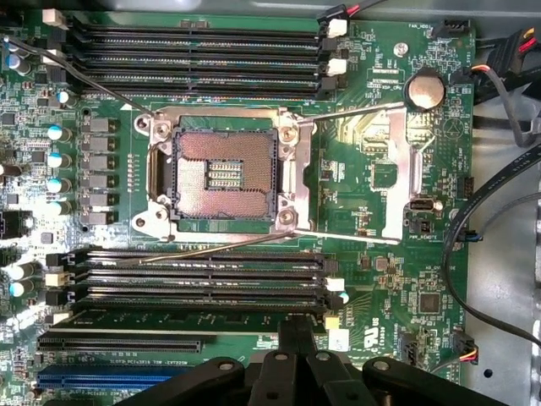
Query: I need to know: is the empty processor socket @ (221, 172) over 10 cm from the camera?
[a] Yes
[b] No
Result: a
Query: How far back from the lens is the white end clips @ (336, 286)?
[a] 74.6 cm
[b] 17.4 cm
[c] 154.2 cm
[d] 36.1 cm
Result: b
Query: What's the depth of the spot at (195, 114) in this frame?
[a] 11.8 cm
[b] 18.8 cm
Result: b
